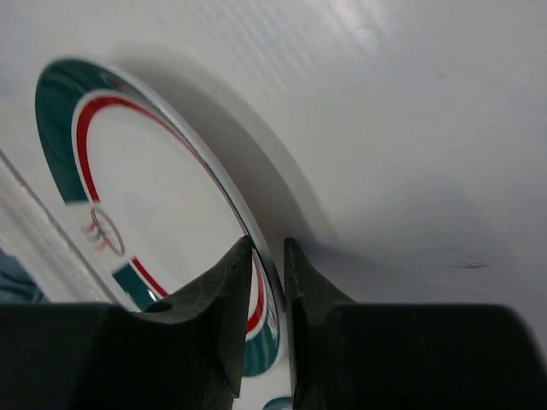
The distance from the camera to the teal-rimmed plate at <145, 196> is 18.7 cm.
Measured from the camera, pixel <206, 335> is 6.4 cm away.
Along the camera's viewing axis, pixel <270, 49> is 10.7 cm out.
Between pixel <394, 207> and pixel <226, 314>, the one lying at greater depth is pixel <394, 207>.
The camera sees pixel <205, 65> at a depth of 12.7 cm.
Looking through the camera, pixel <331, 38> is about 9.4 cm away.
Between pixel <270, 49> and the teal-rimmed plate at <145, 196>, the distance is 11.7 cm.
